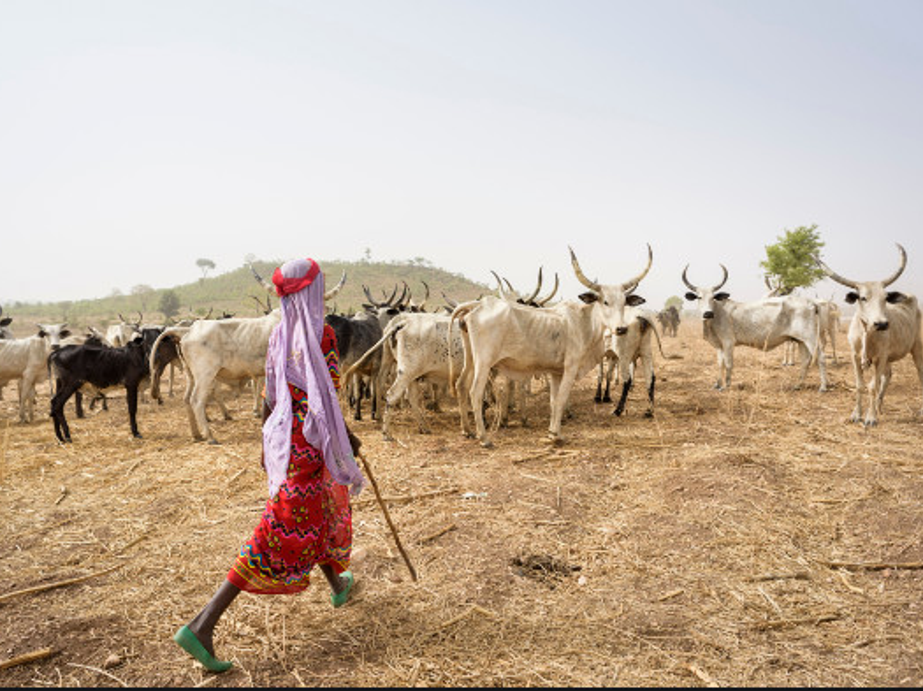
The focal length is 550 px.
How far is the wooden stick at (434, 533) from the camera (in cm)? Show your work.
Edges: (417, 543), (456, 525)
Actual size ≈ 36.8 cm
Apparent size = √((456 - 417)² + (543 - 525)²) = 43 px
Depth = focal length · actual size / apparent size = 550 · 36.8 / 43 = 470.7 cm
